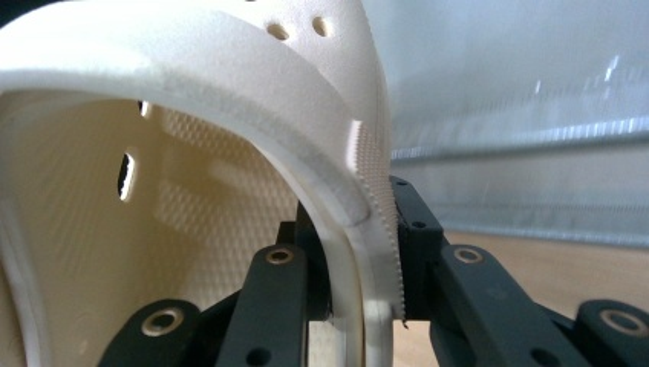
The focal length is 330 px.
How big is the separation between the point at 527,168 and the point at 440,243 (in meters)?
0.293

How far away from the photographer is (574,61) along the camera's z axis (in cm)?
30.7

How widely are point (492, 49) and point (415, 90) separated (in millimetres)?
110

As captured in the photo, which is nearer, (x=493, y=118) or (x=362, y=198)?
(x=362, y=198)

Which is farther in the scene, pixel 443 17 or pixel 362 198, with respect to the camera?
pixel 443 17

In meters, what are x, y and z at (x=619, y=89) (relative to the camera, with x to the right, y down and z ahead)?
(0.244, -0.078, 0.274)

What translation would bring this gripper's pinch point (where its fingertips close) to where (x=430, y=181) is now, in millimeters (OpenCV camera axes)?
(120, -9, 289)

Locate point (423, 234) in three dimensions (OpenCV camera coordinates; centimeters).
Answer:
(2.2, 1.2, 7.4)

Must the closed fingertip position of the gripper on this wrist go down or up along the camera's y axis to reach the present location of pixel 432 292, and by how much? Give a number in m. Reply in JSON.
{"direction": "down", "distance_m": 0.018}

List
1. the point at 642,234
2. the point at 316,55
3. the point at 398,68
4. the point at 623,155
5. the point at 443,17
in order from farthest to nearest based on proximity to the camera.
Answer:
the point at 398,68, the point at 443,17, the point at 623,155, the point at 642,234, the point at 316,55

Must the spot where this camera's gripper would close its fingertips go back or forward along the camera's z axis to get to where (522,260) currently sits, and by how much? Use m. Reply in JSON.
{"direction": "forward", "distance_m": 0.183}

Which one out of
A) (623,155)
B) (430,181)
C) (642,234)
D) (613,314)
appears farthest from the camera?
(430,181)

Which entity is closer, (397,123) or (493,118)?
(493,118)

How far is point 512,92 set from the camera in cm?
34.9

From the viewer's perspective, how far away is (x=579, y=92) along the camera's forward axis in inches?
11.67

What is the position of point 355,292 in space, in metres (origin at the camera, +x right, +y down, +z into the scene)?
(0.007, 0.024, 0.072)

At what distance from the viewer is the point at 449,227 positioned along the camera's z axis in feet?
1.194

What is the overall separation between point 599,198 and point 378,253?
0.940 ft

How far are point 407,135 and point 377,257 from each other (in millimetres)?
409

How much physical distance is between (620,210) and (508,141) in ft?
0.371

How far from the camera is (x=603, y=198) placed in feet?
0.855

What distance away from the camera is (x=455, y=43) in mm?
432

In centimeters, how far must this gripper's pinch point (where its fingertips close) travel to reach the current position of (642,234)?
25.2

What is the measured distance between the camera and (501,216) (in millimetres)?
321

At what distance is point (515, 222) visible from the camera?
1.014 feet

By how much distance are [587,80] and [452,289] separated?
331mm

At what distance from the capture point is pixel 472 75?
397mm
